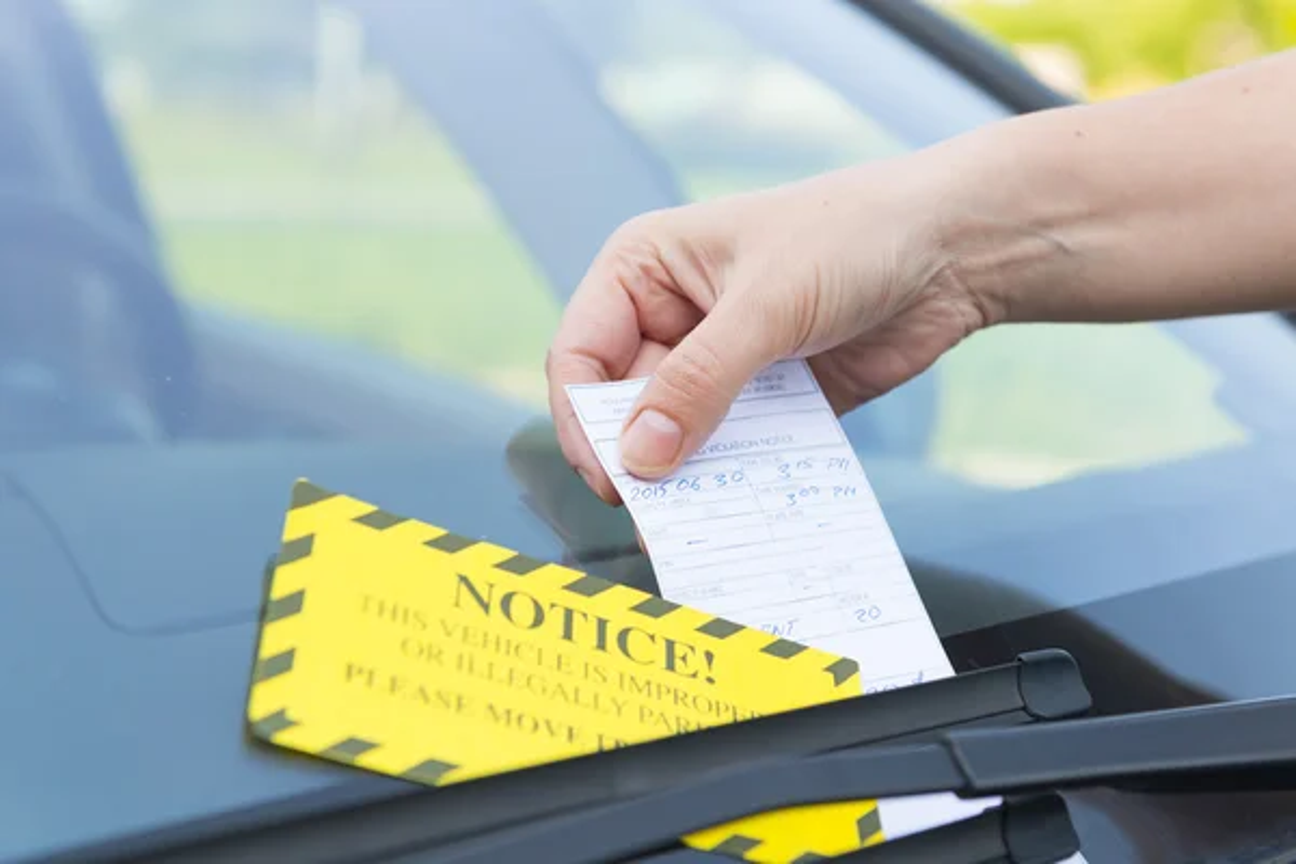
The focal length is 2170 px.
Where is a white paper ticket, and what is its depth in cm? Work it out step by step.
Position in the image: (785, 543)
Opposite edges: (642, 379), (1070, 862)
Size in the image = √((1070 − 642)² + (862 − 379)²) = 645 px
Actual size ≈ 19.0 cm
Distance from the camera = focal length × actual size ÷ size in the image = 2170 × 19.0 ÷ 645 = 63.9 cm
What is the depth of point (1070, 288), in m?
0.78
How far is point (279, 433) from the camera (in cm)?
67.1
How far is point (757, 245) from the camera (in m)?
0.70
